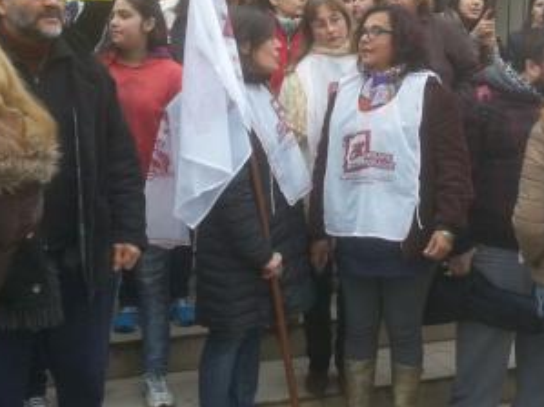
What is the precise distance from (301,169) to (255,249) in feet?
1.51

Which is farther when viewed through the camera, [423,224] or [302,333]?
[302,333]

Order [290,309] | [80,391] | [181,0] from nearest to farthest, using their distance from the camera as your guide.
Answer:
[80,391]
[290,309]
[181,0]

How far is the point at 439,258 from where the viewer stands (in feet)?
11.3

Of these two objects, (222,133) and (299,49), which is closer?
(222,133)

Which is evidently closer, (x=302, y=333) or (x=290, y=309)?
(x=290, y=309)

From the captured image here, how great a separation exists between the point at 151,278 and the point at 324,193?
0.83 m

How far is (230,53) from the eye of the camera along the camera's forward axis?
3.38m

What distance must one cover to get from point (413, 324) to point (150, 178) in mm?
1254

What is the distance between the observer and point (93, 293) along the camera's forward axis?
3.01m

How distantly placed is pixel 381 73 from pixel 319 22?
63 cm

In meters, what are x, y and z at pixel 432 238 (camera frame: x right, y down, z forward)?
(0.62, 0.14, 3.39)

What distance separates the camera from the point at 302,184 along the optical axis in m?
3.66

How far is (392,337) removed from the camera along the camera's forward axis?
11.9ft

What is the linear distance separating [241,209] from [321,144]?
51 centimetres

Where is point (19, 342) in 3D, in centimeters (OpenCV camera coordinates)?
(-80, 44, 297)

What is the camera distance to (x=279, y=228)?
360cm

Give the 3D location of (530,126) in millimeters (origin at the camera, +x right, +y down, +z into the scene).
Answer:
(1077, -319, 3552)

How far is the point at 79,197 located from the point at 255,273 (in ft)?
2.67

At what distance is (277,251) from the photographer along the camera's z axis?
141 inches

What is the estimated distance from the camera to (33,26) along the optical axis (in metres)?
2.84

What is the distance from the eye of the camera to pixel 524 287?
369 cm

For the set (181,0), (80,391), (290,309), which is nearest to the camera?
(80,391)
